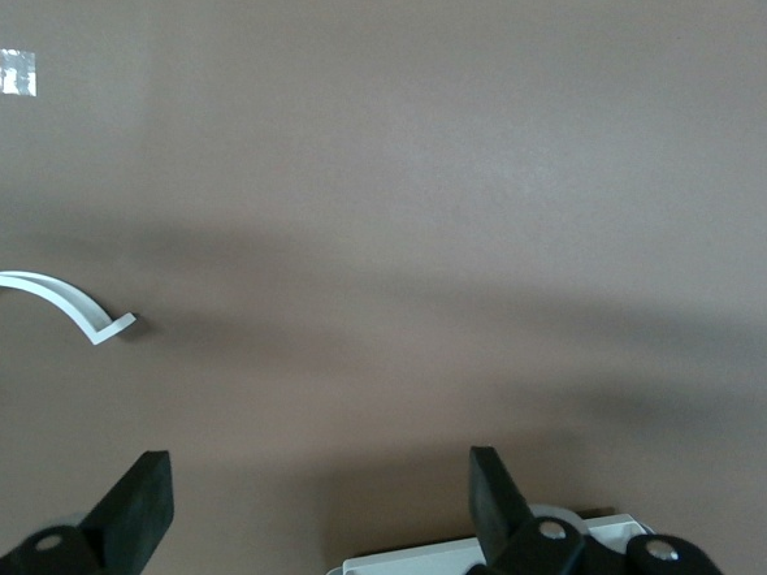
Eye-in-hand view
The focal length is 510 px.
How big is the gap between the gripper tips and the curved strip? Round it.
Answer: 0.28 m
